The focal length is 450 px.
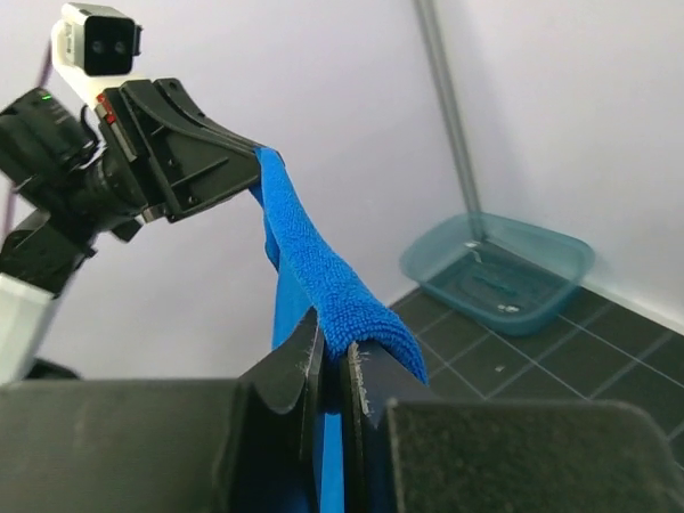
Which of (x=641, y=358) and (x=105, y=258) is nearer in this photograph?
(x=641, y=358)

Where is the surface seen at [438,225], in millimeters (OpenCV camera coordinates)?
(226, -74, 1049)

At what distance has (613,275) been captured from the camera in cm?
79.6

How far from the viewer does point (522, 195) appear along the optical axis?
2.959 ft

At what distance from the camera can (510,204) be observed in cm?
95.3

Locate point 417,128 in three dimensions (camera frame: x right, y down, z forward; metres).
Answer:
(0.158, -0.268, 0.934)

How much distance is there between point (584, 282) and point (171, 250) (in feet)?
2.55

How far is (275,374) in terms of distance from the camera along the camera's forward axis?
84 millimetres

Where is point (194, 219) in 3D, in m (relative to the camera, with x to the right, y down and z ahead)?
(-0.269, -0.068, 0.814)

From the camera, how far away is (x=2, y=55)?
628 millimetres

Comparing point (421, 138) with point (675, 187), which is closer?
point (675, 187)

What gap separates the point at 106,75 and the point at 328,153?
1.877 ft

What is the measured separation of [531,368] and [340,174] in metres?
0.50

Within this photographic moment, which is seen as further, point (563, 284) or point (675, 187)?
point (563, 284)

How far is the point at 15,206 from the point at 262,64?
1.493ft

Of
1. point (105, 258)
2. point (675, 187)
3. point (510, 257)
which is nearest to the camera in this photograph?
point (675, 187)

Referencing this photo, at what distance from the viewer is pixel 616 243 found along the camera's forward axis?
0.75m

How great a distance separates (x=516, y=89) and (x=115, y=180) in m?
0.67

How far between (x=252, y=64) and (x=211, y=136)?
512 millimetres

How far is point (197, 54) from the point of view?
28.20 inches

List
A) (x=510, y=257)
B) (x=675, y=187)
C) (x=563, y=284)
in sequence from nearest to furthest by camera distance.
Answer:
(x=675, y=187) < (x=563, y=284) < (x=510, y=257)

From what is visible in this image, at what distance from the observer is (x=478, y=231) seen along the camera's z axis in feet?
3.51

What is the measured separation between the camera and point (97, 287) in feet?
2.58
